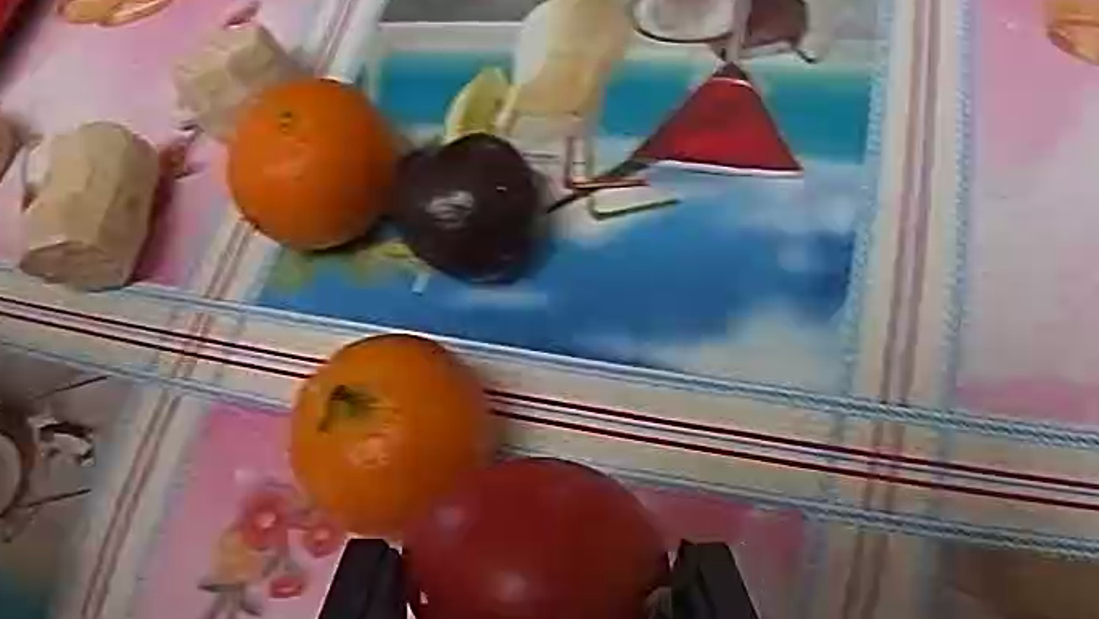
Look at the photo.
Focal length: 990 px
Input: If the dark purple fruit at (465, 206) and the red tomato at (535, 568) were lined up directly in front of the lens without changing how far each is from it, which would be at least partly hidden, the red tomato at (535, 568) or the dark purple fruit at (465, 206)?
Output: The dark purple fruit.
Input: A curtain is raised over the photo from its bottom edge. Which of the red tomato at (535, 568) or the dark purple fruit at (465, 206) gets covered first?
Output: The red tomato.
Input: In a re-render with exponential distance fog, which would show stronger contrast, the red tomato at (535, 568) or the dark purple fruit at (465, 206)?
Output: The red tomato.
